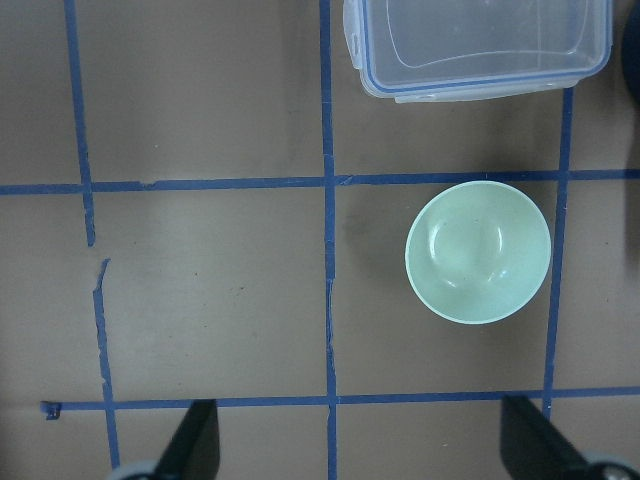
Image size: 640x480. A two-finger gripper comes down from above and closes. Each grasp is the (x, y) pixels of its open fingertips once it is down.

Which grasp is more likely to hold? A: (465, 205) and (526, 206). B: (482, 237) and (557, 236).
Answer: B

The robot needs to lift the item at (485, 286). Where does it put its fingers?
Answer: [[478, 232], [513, 179]]

